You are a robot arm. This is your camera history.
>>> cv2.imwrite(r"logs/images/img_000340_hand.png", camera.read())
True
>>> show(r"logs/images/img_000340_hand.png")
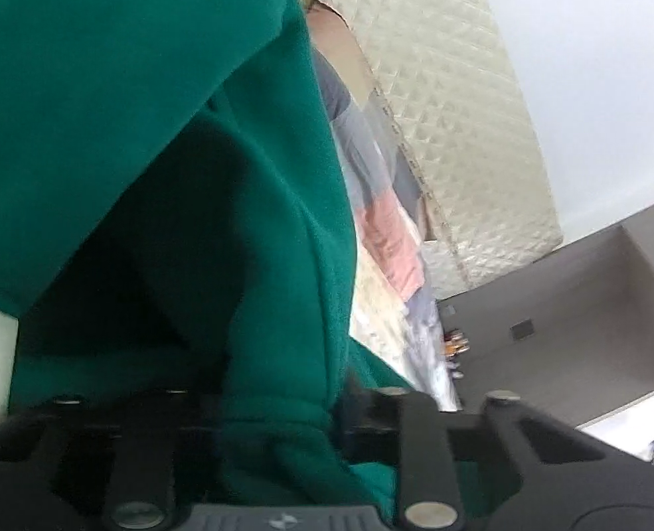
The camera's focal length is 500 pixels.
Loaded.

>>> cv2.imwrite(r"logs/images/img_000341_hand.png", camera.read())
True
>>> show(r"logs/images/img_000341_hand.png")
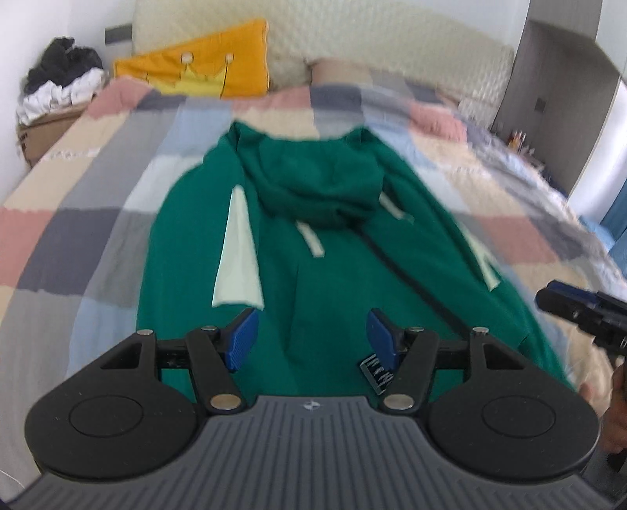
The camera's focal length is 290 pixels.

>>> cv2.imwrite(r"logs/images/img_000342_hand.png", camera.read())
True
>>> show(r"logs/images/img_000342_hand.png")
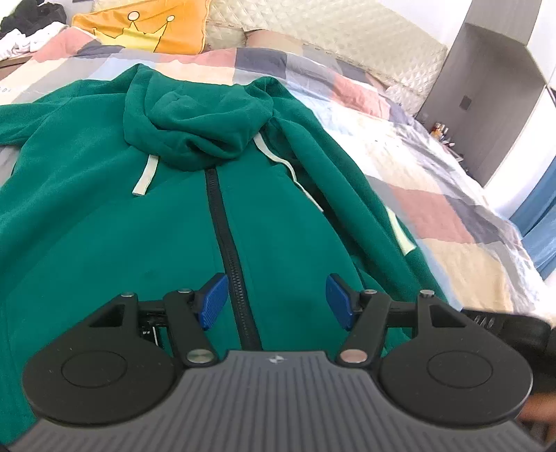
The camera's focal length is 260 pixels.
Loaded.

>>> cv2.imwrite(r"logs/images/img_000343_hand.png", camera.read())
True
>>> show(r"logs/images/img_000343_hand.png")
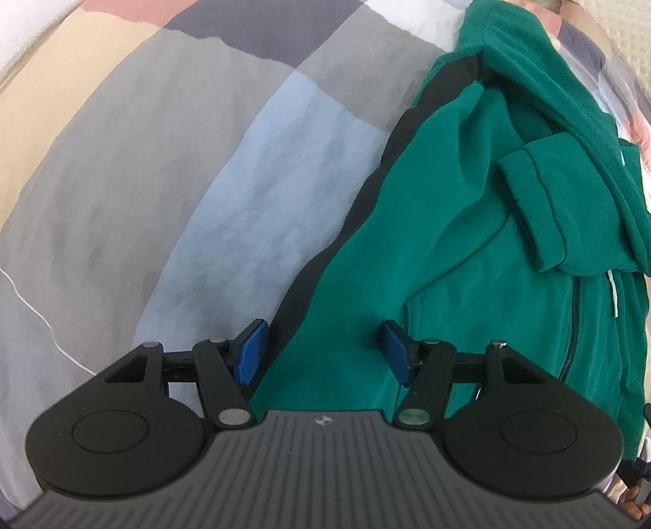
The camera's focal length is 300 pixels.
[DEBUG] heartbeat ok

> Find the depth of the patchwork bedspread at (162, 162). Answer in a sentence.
It's about 0.18 m away.
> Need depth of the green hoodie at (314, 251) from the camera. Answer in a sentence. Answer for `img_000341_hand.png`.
It's roughly 0.39 m from the lens.
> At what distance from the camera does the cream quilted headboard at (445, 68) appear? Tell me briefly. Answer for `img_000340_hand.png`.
1.10 m.
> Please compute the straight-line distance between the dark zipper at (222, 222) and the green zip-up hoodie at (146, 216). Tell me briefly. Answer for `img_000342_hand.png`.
Approximately 0.07 m.
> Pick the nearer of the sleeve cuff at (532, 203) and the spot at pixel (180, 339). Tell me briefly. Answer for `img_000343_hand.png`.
The spot at pixel (180, 339), I think.
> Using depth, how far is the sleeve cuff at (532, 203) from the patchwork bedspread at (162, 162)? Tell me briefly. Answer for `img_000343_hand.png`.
roughly 0.30 m
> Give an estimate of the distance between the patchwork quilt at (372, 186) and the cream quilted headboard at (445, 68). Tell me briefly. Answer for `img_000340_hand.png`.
Around 0.44 m.
